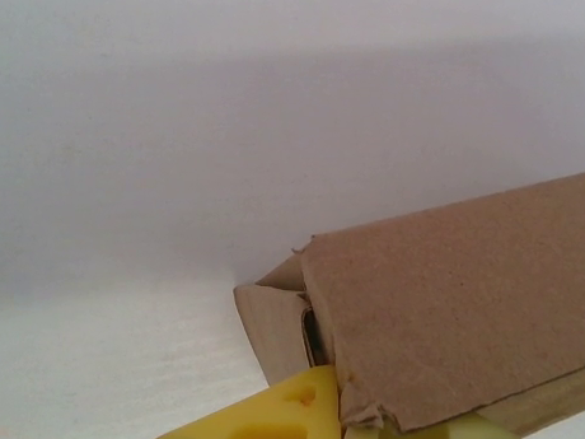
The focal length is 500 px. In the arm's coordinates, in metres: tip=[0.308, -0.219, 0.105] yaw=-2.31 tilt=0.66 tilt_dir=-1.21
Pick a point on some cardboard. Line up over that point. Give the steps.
Cardboard: at (457, 332)
Where the gripper would land: (268, 339)
Gap right in the picture ≈ 0.015 m
Gap up in the picture ≈ 0.013 m
Picture right, in the arm's axes = (cos(yaw), sin(yaw)) = (cos(-2.31), sin(-2.31)) = (-0.674, -0.739)
Picture up, in the arm's axes = (-sin(yaw), cos(yaw)) = (0.739, -0.674)
Move = gap right · picture right + gap up · picture up = 0.015 · (-0.674, -0.739) + 0.013 · (0.739, -0.674) = (-0.001, -0.020) m
Target = tip + move = (0.308, -0.219) + (-0.001, -0.020) = (0.307, -0.239) m
Distance to move = √((-0.001)² + (-0.020)²) = 0.02002 m
Already lined up (within 0.02 m)? 0.02002 ≥ 0.02, so no
